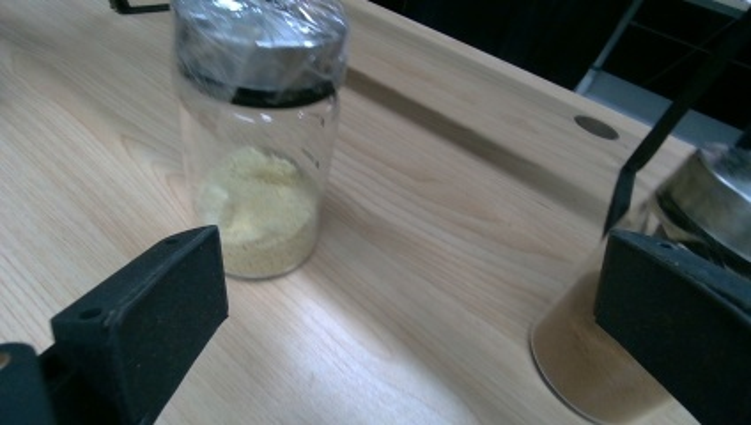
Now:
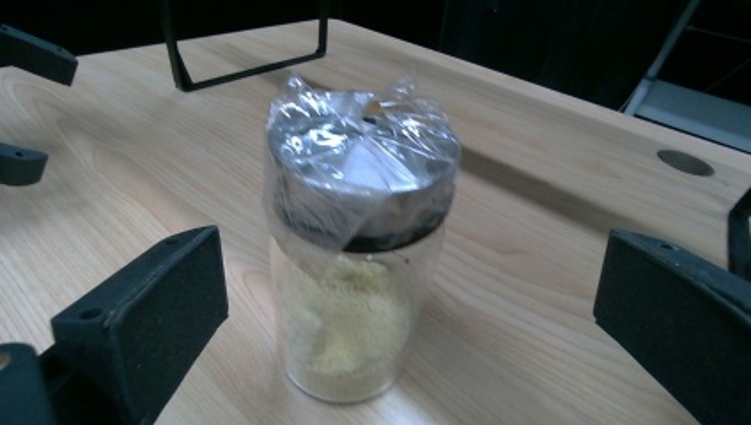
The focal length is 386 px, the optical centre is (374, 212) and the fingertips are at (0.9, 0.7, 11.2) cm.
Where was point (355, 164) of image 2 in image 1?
[247, 22]
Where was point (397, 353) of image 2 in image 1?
[298, 230]
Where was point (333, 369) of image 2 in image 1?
[238, 239]
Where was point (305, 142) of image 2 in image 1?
[206, 3]
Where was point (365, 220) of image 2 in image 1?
[252, 70]
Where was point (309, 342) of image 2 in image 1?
[216, 215]
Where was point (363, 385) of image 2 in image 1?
[267, 259]
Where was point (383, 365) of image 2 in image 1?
[284, 240]
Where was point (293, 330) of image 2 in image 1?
[200, 199]
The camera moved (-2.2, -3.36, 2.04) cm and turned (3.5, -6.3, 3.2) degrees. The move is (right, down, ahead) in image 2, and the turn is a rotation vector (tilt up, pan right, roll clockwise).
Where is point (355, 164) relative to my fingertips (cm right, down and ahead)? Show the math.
Match in image 1: (247, 22)
Lens distortion: small
Without the rotation = (247, 22) rotated by (-3.5, 6.3, -3.2) degrees = (286, 61)
Shift in y = 61 − 164 = -103 px
Pixels from centre = 61 − 212 = -151 px
Depth = (focal length × move down − pixels from centre × move ahead) / shift = (386 × (-3.36) − (-151) × 2.04) / (-103) = (-1296.96 − (-308.04)) / (-103) = -988.92 / (-103) = 9.6 cm
Right of the camera = (x − centre x) × depth / focal length = (355 − 374) × 9.6 / 386 = -0.5 cm
Down from the camera = (y − centre y) × depth / focal length = (164 − 212) × 9.6 / 386 = -1.2 cm
From the fingertips = (right, down, depth) − fingertips = (-0.5, -1.2, 9.6) − (0.9, 0.7, 11.2) = (-1.4, -1.9, -1.6) cm
If I closed now, would that point be between the fingertips? no
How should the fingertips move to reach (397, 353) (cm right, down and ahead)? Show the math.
Match in image 1: (298, 230)
Lens distortion: small
Without the rotation = (298, 230) rotated by (-3.5, 6.3, -3.2) degrees = (343, 256)
Shift in y = 256 − 353 = -97 px
Pixels from centre = 256 − 212 = 44 px
Depth = (focal length × move down − pixels from centre × move ahead) / shift = (386 × (-3.36) − 44 × 2.04) / (-97) = (-1296.96 − 89.76) / (-97) = -1386.72 / (-97) = 14.3 cm
Right of the camera = (x − centre x) × depth / focal length = (397 − 374) × 14.3 / 386 = 0.9 cm
Down from the camera = (y − centre y) × depth / focal length = (353 − 212) × 14.3 / 386 = 5.2 cm
From the fingertips = (right, down, depth) − fingertips = (0.9, 5.2, 14.3) − (0.9, 0.7, 11.2) = (0.0, 4.5, 3.1) cm
If I closed now, would that point be between the fingertips? no
